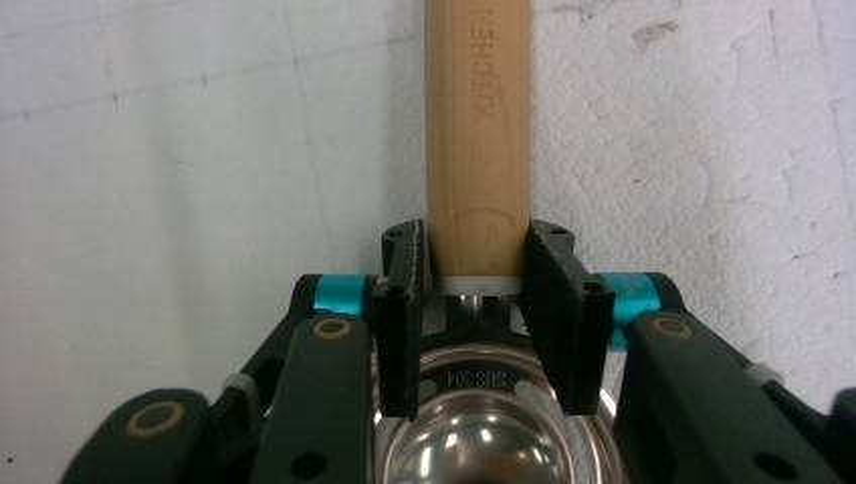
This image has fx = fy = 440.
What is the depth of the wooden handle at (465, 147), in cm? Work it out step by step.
Real size: about 2.0 cm
Endpoints: (426, 147), (527, 147)
Size in the image = 527 - 426 = 101 px
Distance from the camera = focal length * real size / size in the image = 440 * 2.0 / 101 = 8.7 cm
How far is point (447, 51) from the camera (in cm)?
8.3
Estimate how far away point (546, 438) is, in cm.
8.6
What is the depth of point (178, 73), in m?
0.110
